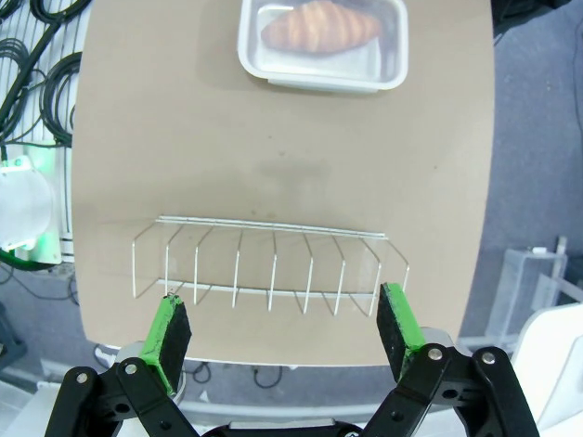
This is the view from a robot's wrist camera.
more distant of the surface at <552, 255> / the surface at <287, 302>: The surface at <552, 255>
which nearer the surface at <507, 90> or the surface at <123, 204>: The surface at <123, 204>
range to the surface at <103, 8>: 37.9 centimetres
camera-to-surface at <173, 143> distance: 41.3 centimetres
